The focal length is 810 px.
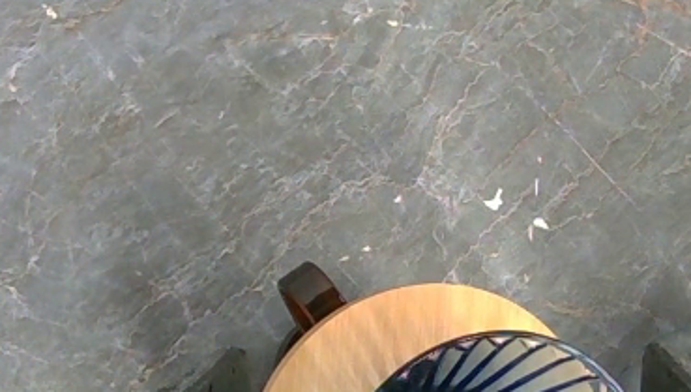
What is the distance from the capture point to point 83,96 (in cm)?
33.4

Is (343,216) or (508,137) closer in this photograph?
(343,216)

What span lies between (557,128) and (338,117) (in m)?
0.106

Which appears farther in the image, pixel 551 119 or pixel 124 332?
pixel 551 119

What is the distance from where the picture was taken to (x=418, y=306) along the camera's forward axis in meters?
0.255

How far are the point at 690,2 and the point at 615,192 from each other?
0.366 ft

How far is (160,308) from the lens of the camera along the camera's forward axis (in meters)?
0.330

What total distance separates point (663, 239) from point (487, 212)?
9.7cm

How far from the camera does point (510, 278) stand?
0.366 m

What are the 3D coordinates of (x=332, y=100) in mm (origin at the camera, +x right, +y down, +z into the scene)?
(-4, -41, 357)

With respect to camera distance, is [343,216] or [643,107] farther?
[643,107]

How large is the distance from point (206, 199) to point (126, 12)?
80mm

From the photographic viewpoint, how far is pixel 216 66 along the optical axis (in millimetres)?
348

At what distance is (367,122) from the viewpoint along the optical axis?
1.180ft

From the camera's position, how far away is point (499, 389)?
24.5 cm

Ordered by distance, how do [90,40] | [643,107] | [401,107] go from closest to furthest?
1. [90,40]
2. [401,107]
3. [643,107]

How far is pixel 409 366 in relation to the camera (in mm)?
203

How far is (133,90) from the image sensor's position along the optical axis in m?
0.339

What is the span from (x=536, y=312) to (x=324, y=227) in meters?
0.106

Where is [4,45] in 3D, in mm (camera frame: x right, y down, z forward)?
(-127, -56, 330)

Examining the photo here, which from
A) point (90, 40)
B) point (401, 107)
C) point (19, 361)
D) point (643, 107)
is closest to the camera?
point (19, 361)

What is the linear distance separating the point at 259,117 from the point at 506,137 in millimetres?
113

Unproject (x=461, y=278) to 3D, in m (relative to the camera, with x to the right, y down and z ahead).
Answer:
(0.053, 0.037, 0.360)
